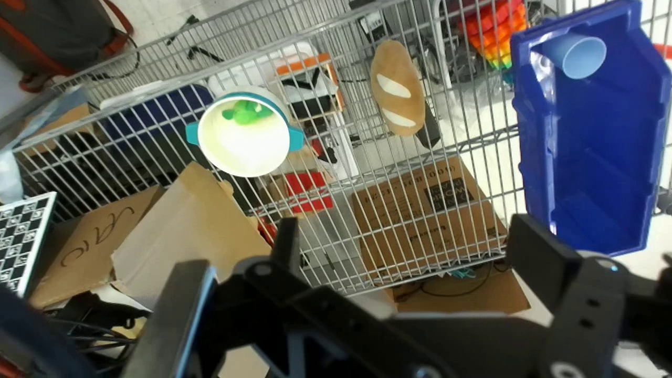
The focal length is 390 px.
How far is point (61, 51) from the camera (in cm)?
108.8
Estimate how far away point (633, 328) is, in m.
0.115
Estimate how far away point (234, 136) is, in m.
0.567
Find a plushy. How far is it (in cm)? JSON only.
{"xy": [395, 82], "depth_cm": 50.9}
